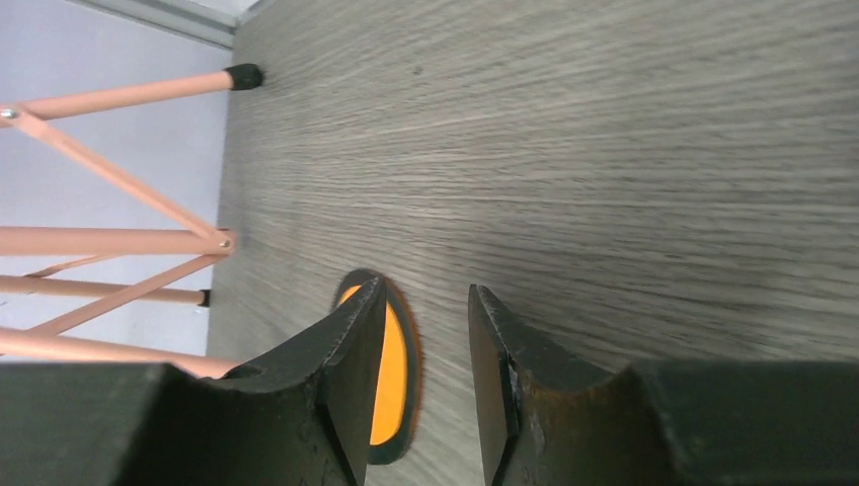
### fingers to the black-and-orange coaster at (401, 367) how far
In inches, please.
2.1 inches.

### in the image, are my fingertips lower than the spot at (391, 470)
No.

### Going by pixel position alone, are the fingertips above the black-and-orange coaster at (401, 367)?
Yes.

